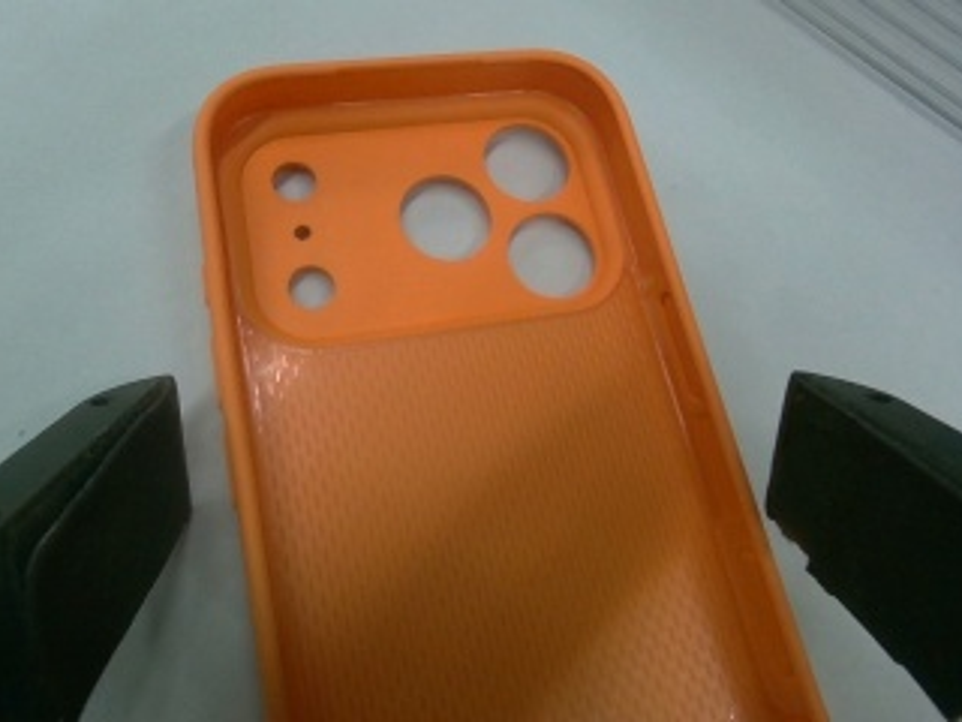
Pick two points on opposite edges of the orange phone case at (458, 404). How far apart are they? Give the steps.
True span ≈ 7.9 cm
Opposite edges: (227, 434), (710, 373)
Apparent span = √((710 − 227)² + (434 − 373)²) = 487 px
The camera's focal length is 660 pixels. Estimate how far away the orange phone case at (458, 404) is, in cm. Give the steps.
Depth = focal length × true span ÷ apparent span = 660 × 7.9 ÷ 487 = 10.7 cm
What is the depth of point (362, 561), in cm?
9.8
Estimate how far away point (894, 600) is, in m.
0.072
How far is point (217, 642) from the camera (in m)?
0.094
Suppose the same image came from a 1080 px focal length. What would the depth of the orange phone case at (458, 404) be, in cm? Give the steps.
Depth = focal length × true span ÷ apparent span = 1080 × 7.9 ÷ 487 = 17.5 cm
